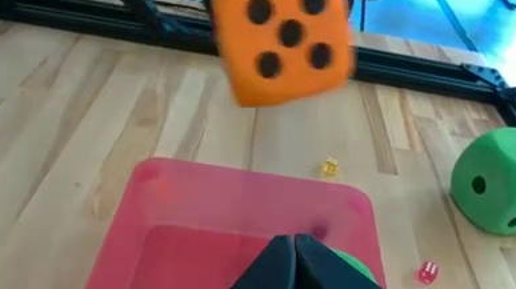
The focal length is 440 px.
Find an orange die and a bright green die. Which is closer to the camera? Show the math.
Orange die: at (279, 5), depth ≈ 26.0 cm
Bright green die: at (512, 172), depth ≈ 39.2 cm
Comparison: 26.0 < 39.2
Closer to the camera: orange die
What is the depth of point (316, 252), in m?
0.094
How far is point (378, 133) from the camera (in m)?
0.535
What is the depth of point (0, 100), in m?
0.468
